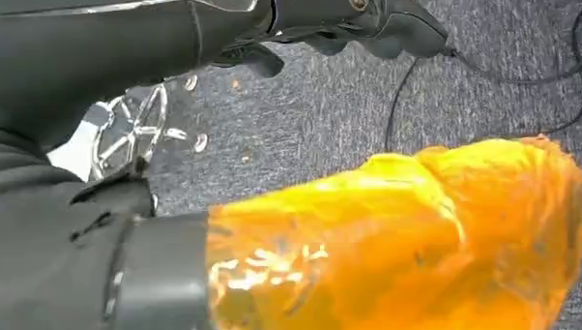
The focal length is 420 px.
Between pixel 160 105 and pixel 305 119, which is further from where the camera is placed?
pixel 160 105

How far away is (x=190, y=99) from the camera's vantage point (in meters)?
1.046

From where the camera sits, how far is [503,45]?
2.012ft

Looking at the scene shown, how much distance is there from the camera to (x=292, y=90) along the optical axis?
0.857 m

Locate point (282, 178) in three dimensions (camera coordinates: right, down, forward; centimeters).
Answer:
(-1.3, 2.5, 80.8)

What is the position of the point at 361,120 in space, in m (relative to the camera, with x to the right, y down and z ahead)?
(0.126, -0.079, 0.737)

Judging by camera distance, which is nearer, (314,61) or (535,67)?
(535,67)

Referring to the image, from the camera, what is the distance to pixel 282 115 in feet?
2.804

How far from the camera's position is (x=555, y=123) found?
537 millimetres

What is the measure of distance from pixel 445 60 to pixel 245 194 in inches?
17.90

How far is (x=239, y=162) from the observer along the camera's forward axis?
88.5 centimetres

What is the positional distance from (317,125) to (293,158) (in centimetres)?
7.8

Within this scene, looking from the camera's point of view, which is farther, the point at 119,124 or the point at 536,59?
the point at 119,124

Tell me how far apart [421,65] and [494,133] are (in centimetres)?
18.0

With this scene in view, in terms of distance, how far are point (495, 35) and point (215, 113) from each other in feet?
2.003

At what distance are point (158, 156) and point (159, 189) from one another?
0.087 meters

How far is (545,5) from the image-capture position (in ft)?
1.934

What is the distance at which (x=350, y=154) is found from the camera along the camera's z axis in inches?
28.75

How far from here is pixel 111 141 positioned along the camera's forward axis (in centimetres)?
113.1

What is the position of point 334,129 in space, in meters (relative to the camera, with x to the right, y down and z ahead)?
(0.082, -0.066, 0.767)

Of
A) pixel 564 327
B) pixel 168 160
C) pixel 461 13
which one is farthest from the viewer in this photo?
pixel 168 160

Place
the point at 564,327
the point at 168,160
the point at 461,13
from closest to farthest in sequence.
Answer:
1. the point at 564,327
2. the point at 461,13
3. the point at 168,160

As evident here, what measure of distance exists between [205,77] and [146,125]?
0.628 ft
